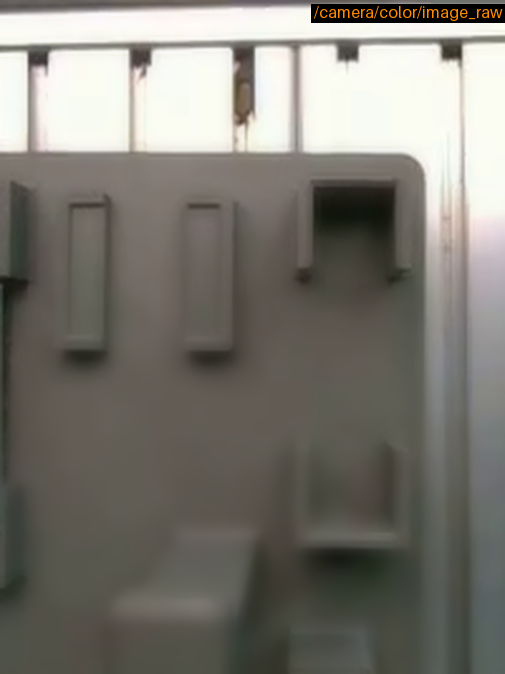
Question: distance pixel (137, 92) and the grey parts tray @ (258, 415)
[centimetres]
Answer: I'd say 13.5cm.

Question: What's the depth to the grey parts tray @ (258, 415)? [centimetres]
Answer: 37.3cm from the camera.

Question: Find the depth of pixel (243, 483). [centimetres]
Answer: Its depth is about 37.3cm.

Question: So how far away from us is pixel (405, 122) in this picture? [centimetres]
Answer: 38.1cm from the camera.

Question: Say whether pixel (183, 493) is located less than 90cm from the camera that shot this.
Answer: Yes

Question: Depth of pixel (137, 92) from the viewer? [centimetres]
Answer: Looks like 39.2cm.

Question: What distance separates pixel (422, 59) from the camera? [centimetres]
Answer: 38.1cm or so.

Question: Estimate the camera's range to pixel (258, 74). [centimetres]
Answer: I'd say 38.6cm.

